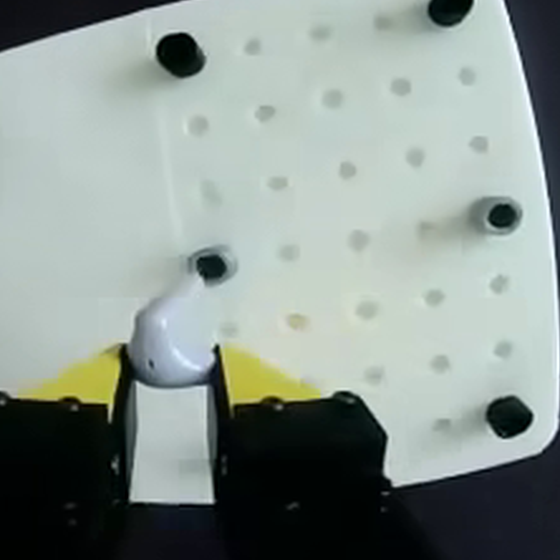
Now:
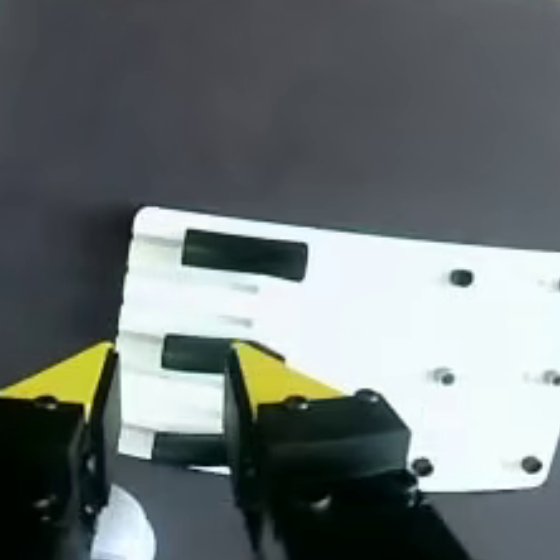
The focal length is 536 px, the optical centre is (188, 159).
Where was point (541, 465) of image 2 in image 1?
[532, 412]
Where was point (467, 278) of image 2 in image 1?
[190, 57]
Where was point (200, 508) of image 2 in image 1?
out of view
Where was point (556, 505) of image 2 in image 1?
out of view
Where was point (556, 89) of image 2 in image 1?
out of view
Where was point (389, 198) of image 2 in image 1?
out of view
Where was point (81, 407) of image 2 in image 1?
on the gripper
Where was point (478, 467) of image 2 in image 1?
hidden
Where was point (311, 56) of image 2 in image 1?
out of view
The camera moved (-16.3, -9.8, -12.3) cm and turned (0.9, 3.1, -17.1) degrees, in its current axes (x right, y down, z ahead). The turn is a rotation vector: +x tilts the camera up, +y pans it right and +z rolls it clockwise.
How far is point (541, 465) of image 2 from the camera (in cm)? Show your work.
Match in image 1: (532, 412)
Lens distortion: too large to triangulate
Depth ≈ 24.9 cm
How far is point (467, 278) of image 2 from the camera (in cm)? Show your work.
Match in image 1: (190, 57)
Lens distortion: too large to triangulate
Depth ≈ 28.0 cm
